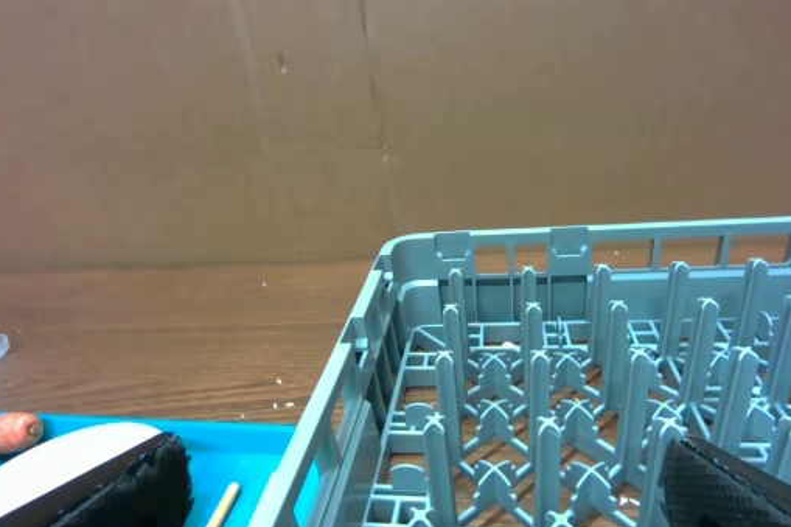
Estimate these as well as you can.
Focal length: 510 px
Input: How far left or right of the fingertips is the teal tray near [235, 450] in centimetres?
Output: left by 13.6 cm
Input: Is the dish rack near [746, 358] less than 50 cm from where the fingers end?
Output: yes
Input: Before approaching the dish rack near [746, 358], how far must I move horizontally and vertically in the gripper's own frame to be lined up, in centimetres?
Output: right by 16.6 cm and down by 7.5 cm
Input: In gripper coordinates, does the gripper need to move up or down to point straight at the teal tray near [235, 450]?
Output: down
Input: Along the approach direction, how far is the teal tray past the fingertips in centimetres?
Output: 20.0 cm
